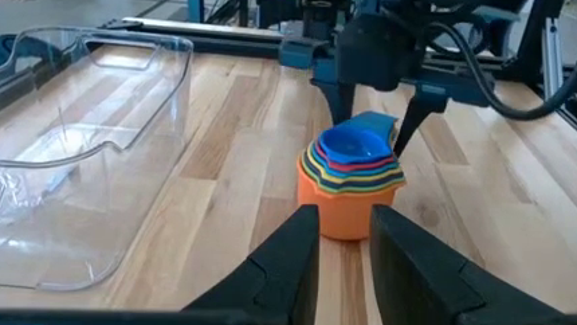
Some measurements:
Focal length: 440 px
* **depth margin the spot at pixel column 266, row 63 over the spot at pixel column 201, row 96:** 0.132 metres
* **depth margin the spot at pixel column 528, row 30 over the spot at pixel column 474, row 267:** 0.622 metres
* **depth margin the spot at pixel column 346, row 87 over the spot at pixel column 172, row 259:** 0.059 metres
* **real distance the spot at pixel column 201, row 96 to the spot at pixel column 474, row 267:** 0.549 metres
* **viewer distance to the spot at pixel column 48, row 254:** 0.327 metres
